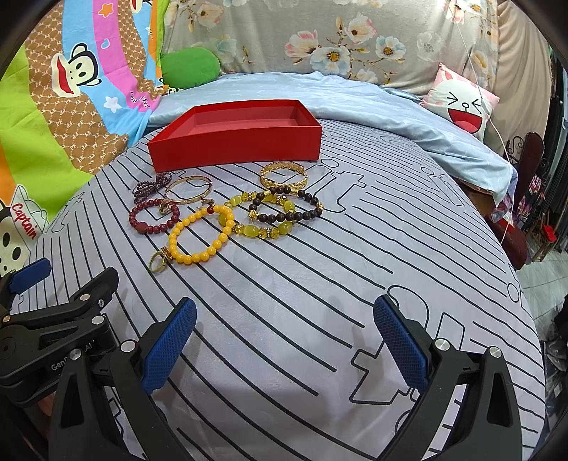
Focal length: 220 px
Where along the depth axis is pixel (369, 246), counting from the camera? Tell me briefly.
Around 184 millimeters.
Camera-to-pixel (139, 241) range? Answer in a sentence.
I'd estimate 184 millimeters.
Work out whether pixel (437, 283) or pixel (104, 157) is the more distant one. Answer in a sentence.
Pixel (104, 157) is more distant.
Estimate, in the real 3D scene, the distance from pixel (139, 241) to pixel (437, 283). Answer in a sentence.
It's about 279 millimeters.
Estimate the distance that separates pixel (398, 304) and pixel (379, 387). Tell me briefly.
approx 64 millimeters
whats closer to the camera pixel (379, 387) or pixel (398, 304)
Tell me briefly.
Going with pixel (379, 387).
